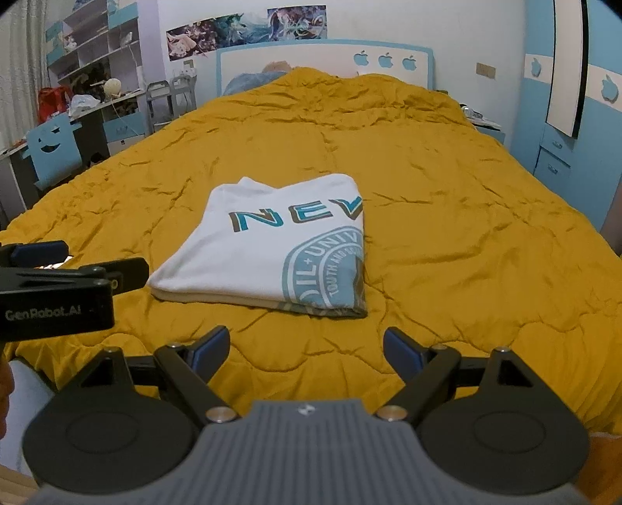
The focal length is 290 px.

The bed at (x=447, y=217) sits 447mm from the camera.
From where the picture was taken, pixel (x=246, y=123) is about 1102mm away.
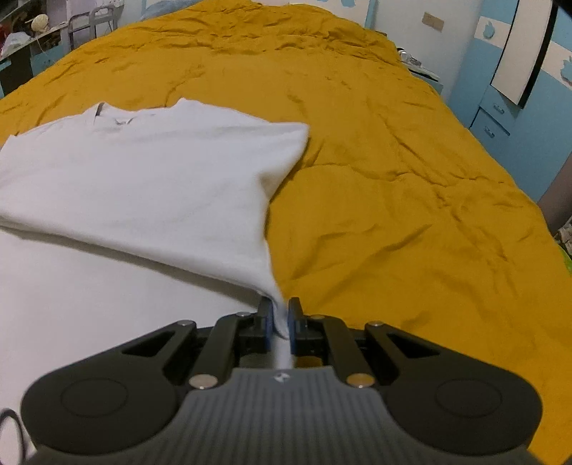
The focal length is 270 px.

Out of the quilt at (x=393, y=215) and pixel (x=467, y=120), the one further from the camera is pixel (x=467, y=120).
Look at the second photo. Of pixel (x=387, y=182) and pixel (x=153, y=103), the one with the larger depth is pixel (x=153, y=103).
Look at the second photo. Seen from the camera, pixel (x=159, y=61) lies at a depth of 551mm.
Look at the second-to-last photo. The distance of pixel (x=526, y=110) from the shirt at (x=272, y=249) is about 2284mm.
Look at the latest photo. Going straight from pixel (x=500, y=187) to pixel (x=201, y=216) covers 412mm.
